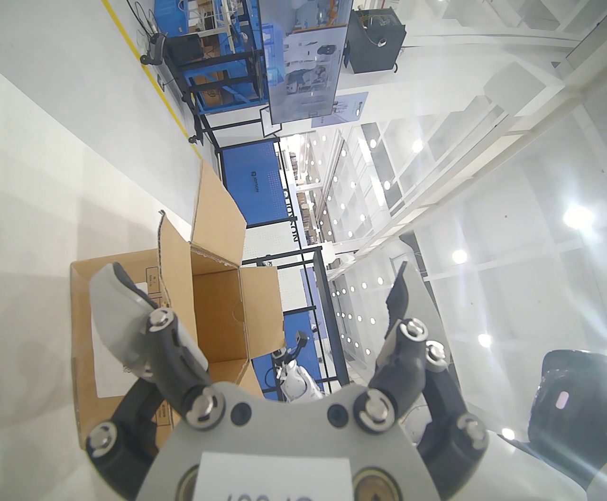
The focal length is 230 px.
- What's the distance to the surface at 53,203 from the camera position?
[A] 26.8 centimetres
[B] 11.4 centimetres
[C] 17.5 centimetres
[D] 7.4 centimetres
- A
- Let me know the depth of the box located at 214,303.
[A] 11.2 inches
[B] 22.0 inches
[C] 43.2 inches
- B
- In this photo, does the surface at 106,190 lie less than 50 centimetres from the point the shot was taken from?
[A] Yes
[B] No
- A
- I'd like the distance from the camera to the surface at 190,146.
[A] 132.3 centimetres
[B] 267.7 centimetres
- B
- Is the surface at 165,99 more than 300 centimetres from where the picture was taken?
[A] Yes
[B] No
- B
